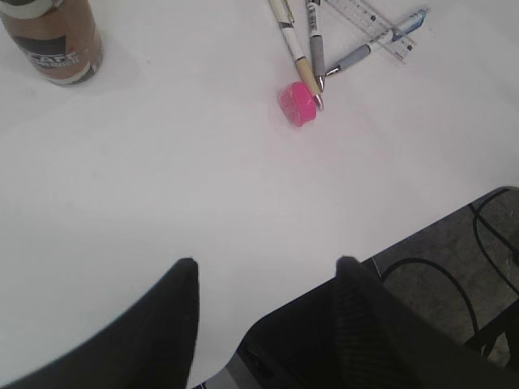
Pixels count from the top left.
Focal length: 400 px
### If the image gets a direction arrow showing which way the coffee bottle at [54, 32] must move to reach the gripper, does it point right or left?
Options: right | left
right

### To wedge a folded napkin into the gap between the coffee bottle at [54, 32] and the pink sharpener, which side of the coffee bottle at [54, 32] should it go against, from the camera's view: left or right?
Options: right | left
right

